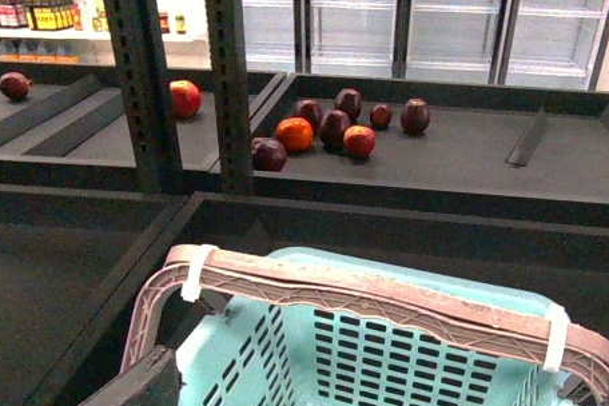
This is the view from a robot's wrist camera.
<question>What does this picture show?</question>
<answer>It shows a light teal plastic basket in front of dark store display bins that hold a few red, orange and dark purple round items that look like fruit.</answer>
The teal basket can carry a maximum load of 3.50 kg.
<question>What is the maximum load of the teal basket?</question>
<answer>The teal basket can carry at most 3.50 kg.</answer>
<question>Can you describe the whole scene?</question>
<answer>A light teal basket with slotted sides and a brownish rim sits in the foreground. Behind it are black display bins with a small number of round, fruit-like items in red, orange and dark purple. Further back there are empty shelves behind dark frames on the right and shelves with jars or bottles on the left.</answer>
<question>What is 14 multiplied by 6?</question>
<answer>14 multiplied by 6 is 84.</answer>
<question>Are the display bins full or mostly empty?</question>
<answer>Mostly empty</answer>
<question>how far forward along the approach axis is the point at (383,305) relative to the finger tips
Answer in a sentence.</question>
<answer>The gripper's remaining advance to be level with the point at (383,305) is 6.3 inches.</answer>
